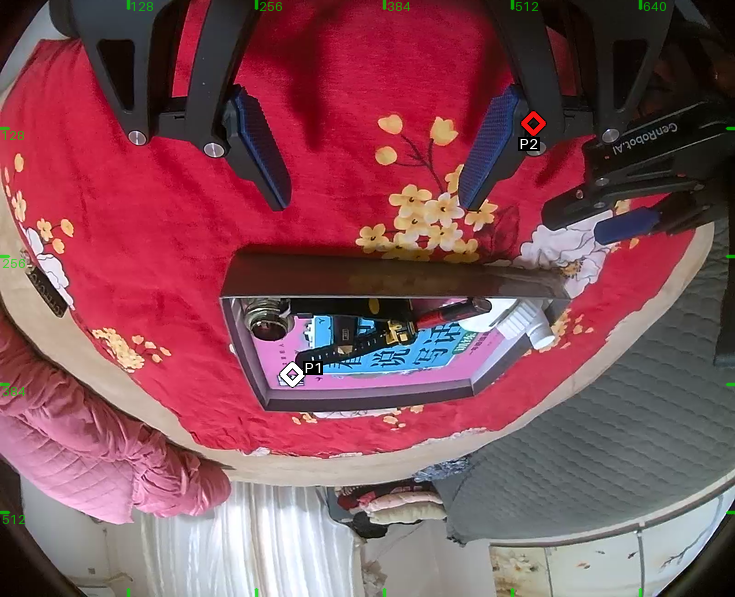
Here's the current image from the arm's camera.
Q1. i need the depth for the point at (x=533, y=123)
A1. About 6.2 centimetres

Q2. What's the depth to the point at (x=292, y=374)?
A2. About 30.7 centimetres

